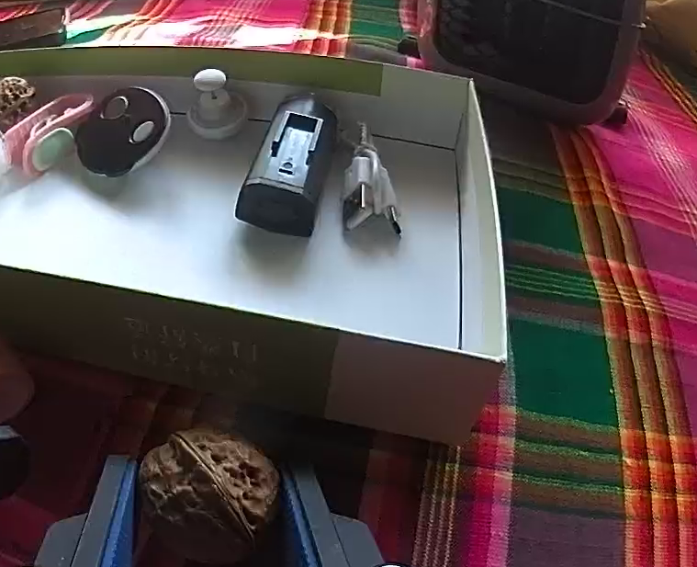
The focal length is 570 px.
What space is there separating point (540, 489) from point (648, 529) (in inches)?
1.47

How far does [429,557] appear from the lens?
0.123 meters

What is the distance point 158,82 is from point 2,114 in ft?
0.239

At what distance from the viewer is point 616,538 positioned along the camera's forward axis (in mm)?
130

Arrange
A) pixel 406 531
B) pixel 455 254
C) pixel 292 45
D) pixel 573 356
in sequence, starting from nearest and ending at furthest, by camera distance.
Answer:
pixel 406 531 < pixel 573 356 < pixel 455 254 < pixel 292 45

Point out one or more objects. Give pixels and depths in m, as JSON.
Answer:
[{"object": "box", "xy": [169, 348], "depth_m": 0.131}, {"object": "walnut", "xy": [210, 495], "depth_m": 0.099}]

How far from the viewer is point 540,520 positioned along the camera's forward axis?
13.2 cm

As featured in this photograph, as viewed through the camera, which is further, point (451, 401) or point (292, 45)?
point (292, 45)

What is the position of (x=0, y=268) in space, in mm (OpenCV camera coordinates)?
(-84, -5, 120)

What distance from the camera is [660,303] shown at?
196mm

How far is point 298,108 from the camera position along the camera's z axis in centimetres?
21.5

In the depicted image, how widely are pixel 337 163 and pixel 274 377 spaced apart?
118mm

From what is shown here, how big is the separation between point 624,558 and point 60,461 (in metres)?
0.152

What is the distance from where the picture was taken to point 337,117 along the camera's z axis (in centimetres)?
23.9

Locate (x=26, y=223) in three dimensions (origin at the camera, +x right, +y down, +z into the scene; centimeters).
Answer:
(-11.8, -2.4, 18.5)

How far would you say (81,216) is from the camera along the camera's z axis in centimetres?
19.0

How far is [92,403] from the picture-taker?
0.455ft

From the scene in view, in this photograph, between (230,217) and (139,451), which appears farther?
(230,217)
